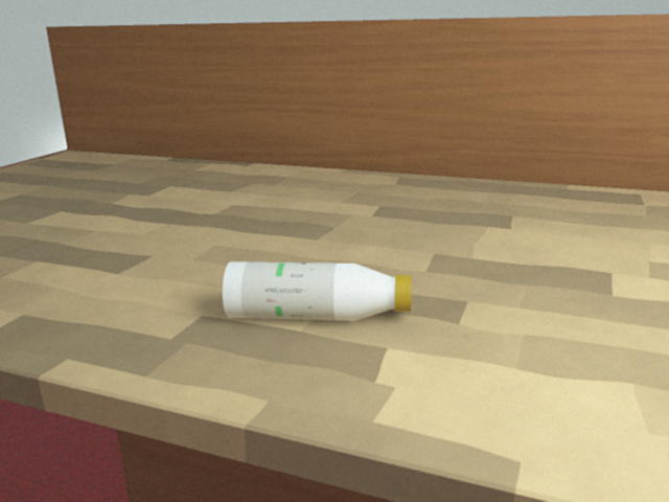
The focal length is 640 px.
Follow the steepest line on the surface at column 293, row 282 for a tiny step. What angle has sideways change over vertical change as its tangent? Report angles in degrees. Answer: about 41°
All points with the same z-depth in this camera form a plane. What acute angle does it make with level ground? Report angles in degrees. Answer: about 69°
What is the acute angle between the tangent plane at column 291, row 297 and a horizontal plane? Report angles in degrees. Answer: about 79°
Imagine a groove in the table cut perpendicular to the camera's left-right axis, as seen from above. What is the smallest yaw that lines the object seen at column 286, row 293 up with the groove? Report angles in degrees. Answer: about 83°
